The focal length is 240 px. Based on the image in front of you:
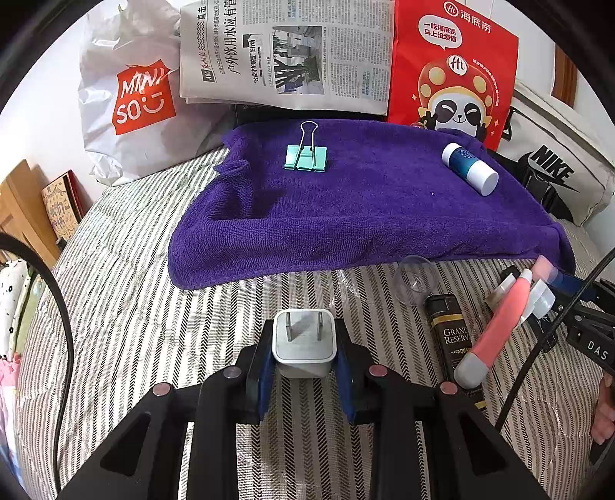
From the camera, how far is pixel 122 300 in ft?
0.456

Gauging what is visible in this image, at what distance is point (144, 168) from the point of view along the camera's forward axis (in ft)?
0.811

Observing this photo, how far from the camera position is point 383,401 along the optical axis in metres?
0.060

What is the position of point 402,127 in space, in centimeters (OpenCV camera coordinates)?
(13.3, -18.6, 25.6)

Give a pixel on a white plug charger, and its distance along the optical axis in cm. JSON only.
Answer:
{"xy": [304, 346], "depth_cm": 9.3}

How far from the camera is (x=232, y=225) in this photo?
0.411 ft

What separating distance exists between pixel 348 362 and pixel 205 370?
0.079 meters

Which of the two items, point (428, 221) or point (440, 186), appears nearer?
point (428, 221)

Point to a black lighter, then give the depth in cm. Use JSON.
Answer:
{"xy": [454, 335], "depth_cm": 11.0}

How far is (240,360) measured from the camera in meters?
0.084

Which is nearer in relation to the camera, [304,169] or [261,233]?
[261,233]

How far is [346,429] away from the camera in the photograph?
9.2 centimetres

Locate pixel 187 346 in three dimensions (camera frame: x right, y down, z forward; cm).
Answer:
(-6.7, 4.6, 12.0)

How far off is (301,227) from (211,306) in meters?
0.074

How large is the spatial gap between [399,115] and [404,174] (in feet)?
0.394

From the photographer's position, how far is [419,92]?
229 mm

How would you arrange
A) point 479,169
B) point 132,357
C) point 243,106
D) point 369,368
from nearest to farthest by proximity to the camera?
point 369,368 → point 132,357 → point 479,169 → point 243,106

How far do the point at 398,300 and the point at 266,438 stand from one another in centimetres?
10.8

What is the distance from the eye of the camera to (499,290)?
115 millimetres
